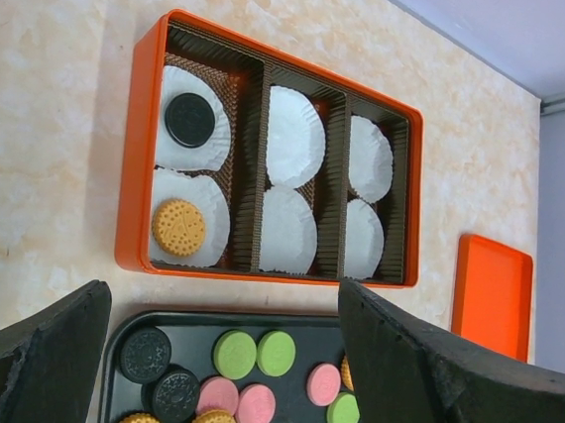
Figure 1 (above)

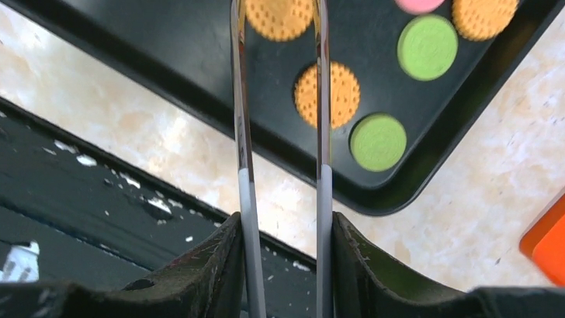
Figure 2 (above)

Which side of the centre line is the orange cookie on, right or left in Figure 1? Left.
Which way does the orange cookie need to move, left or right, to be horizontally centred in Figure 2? Left.
